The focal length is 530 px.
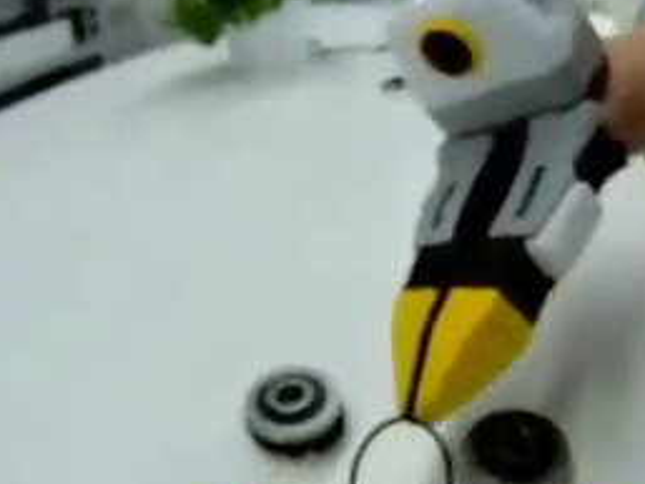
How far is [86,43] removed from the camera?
2.388 m

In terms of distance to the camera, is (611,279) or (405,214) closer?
(611,279)

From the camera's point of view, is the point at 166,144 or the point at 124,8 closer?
the point at 166,144

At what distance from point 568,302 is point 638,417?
91mm

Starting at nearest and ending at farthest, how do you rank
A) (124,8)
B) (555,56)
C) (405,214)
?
(555,56) < (405,214) < (124,8)

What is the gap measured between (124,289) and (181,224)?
0.088 meters

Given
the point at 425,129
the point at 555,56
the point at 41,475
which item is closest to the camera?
the point at 555,56

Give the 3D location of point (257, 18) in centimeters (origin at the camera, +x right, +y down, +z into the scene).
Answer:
(-11.4, -35.7, 80.5)

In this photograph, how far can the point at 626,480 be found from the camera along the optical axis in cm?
17.5

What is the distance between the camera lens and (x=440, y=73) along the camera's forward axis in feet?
0.670

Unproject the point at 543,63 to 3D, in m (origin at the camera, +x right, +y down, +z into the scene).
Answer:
(0.079, -0.066, 0.176)

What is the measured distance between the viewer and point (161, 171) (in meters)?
0.525

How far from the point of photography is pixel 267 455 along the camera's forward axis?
0.215 metres

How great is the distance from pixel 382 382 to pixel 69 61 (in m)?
2.638

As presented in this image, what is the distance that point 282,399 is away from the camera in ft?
0.716

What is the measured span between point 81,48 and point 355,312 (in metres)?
2.590

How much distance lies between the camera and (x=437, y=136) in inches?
20.88

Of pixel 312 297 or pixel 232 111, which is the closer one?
pixel 312 297

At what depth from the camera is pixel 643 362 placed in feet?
0.750

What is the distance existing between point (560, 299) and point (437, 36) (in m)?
0.171

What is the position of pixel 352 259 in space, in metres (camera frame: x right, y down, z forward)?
(0.019, 0.011, 0.343)

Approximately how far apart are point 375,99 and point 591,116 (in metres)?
0.523

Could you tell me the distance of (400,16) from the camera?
200 millimetres
